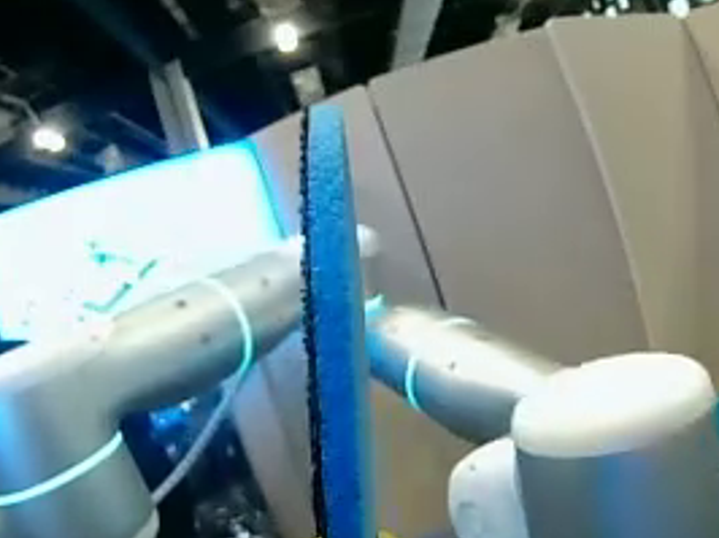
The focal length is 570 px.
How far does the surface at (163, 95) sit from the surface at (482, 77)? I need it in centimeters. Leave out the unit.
410

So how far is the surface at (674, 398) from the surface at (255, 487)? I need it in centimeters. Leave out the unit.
232

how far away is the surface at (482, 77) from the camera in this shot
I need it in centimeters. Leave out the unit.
191

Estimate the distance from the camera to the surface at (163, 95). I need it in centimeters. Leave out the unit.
514

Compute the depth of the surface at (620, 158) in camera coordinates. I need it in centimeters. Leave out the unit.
182

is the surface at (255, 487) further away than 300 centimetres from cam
No

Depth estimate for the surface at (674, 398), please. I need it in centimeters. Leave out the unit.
20

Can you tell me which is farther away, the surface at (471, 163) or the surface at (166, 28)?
surface at (166, 28)

